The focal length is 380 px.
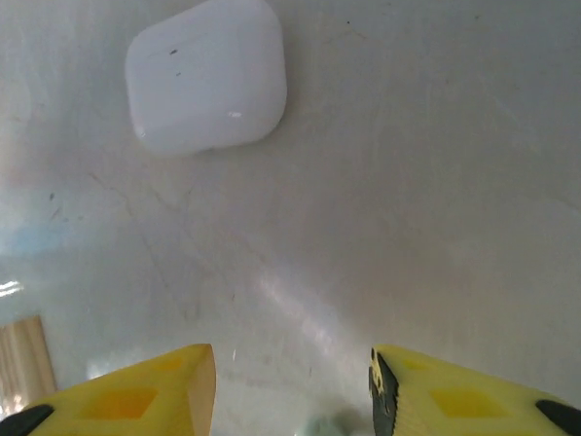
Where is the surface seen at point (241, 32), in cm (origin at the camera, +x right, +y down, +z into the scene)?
(-1.4, -5.3, 11.0)

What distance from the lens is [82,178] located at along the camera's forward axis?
0.581ft

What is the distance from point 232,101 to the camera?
114 millimetres

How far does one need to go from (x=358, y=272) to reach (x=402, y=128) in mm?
43

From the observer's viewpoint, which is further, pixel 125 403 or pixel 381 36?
pixel 381 36

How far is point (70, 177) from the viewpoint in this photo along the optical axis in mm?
182

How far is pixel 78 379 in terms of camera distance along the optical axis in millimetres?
187

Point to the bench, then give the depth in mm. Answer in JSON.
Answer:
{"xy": [417, 180], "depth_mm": 106}

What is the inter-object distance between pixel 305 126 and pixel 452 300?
67mm

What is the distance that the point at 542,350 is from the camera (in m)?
0.09

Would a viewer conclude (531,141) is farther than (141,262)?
No

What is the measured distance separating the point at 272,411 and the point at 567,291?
97 mm

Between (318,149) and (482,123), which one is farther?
(318,149)

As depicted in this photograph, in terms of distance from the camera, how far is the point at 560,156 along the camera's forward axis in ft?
0.29

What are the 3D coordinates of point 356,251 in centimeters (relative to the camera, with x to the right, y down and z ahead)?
(2.0, 1.0, 11.5)

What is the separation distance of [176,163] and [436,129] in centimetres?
9.5

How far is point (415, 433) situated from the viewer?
0.06 m

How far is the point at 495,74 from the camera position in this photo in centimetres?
9.5
